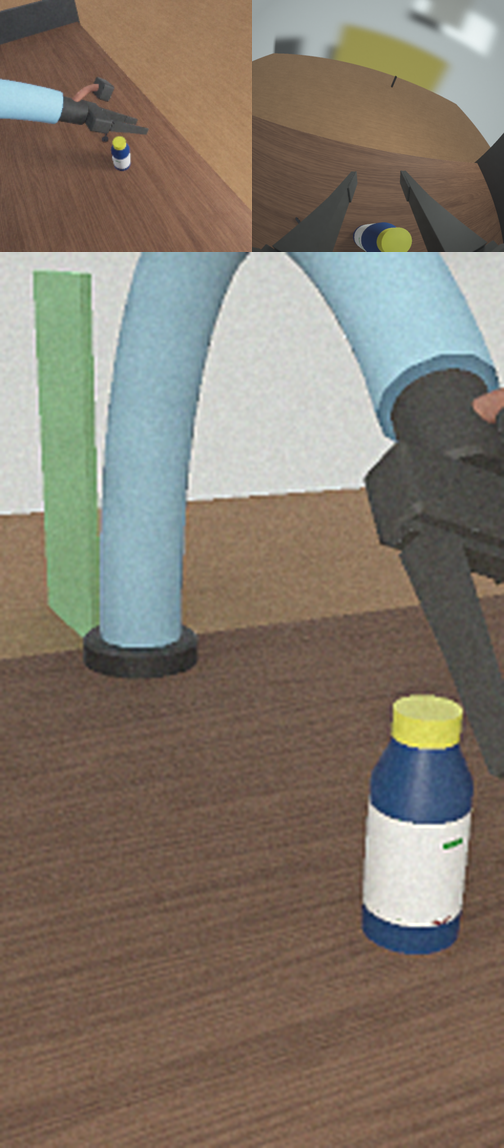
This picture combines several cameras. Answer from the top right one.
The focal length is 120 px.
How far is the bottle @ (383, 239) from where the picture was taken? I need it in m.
The bottle @ (383, 239) appears at a camera distance of 0.07 m.
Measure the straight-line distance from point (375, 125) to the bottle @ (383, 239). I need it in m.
The direct distance between point (375, 125) and the bottle @ (383, 239) works out to 1.58 m.
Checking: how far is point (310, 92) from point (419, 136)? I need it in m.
The vector from point (310, 92) to point (419, 136) has a length of 1.93 m.
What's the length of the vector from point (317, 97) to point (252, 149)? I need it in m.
Measured in 3D, the distance from point (317, 97) to point (252, 149) is 1.75 m.
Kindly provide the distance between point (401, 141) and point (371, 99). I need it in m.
Taking depth into account, point (401, 141) and point (371, 99) are 1.04 m apart.
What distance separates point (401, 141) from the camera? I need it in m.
From the viewpoint of this photo, point (401, 141) is 1.56 m away.
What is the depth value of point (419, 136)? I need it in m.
Seen from the camera, point (419, 136) lies at a depth of 1.79 m.
